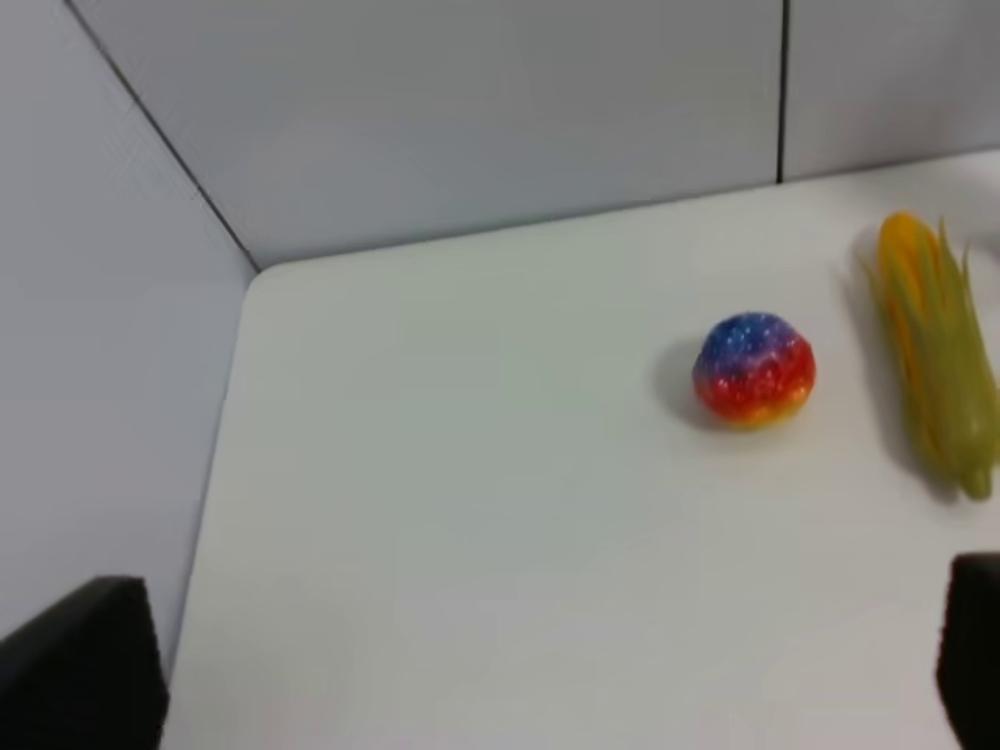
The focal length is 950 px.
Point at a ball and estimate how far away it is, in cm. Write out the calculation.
Location: (755, 367)
Opposite edges: (710, 331), (797, 410)
Size in pixels = sqrt((797 - 710)**2 + (410 - 331)**2) = 118 px
Real size ~ 6.5 cm
Distance from the camera = focal length * real size / size in pixels = 950 * 6.5 / 118 = 52.3 cm
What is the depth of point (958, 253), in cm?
60.8
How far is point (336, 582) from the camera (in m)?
0.563
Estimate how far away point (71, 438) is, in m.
0.509
